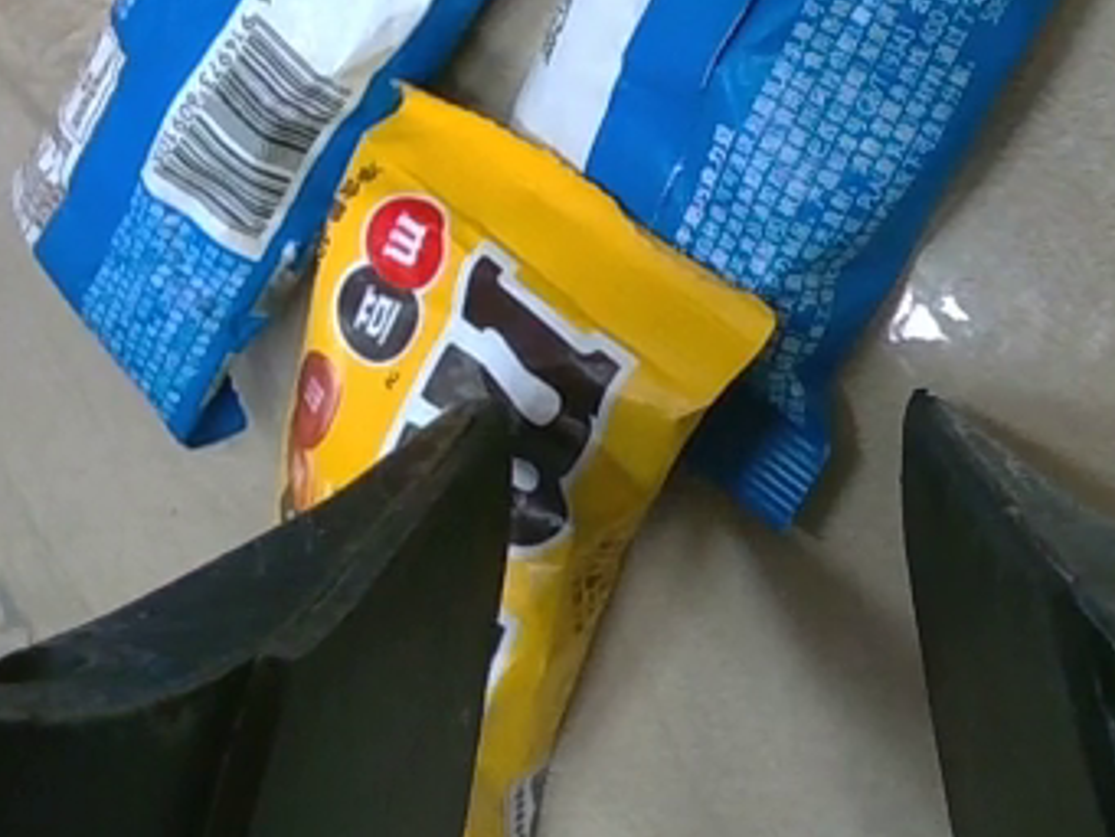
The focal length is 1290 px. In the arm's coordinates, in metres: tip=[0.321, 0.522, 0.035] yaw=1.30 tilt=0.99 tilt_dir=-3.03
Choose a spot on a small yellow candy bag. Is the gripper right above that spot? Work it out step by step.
Small yellow candy bag: at (479, 273)
Where the gripper would land: (700, 423)
Offset right in the picture: about -0.025 m
Offset up in the picture: about 0.017 m
Picture right, in the arm's axes = (cos(yaw), sin(yaw)) = (cos(1.30), sin(1.30)) = (0.267, 0.964)
Picture up, in the arm's axes = (-sin(yaw), cos(yaw)) = (-0.964, 0.267)
Move = offset right * picture right + offset up * picture up = -0.025 * (0.267, 0.964) + 0.017 * (-0.964, 0.267) = (-0.023, -0.020) m
Goal = tip + move = (0.321, 0.522) + (-0.023, -0.020) = (0.298, 0.502) m
Distance to move = sqrt((-0.023)^2 + (-0.020)^2) = 0.030 m
Lined up (within 0.02 m)? 0.030 >= 0.02, so no
